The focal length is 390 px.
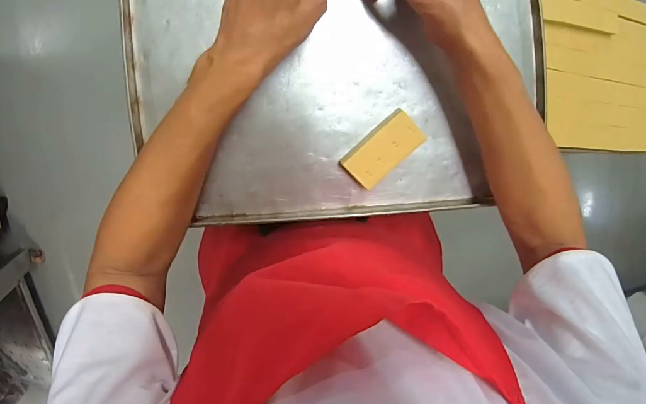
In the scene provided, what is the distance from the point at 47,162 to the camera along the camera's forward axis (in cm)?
127.9

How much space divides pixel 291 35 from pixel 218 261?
344 millimetres

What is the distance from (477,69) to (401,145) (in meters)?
0.112

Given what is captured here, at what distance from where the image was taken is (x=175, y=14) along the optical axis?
33.2 centimetres

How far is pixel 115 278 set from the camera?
28.9 centimetres

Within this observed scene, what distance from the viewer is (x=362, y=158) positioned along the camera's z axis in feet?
1.217

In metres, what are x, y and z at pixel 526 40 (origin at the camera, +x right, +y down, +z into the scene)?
(0.228, -0.176, 0.360)

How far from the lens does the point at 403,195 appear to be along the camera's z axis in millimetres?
408

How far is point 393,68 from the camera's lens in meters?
0.364

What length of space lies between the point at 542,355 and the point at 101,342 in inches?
12.81

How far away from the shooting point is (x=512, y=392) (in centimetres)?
21.8

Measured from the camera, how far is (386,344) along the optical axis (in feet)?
0.891

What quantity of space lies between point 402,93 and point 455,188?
0.117 m

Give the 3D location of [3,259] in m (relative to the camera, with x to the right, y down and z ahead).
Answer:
(-1.301, 0.239, 1.179)

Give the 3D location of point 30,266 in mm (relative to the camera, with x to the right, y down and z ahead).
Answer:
(-1266, 287, 1317)

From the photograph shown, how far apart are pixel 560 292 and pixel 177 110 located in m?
0.351

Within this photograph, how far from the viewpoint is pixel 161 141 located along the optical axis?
0.961 ft
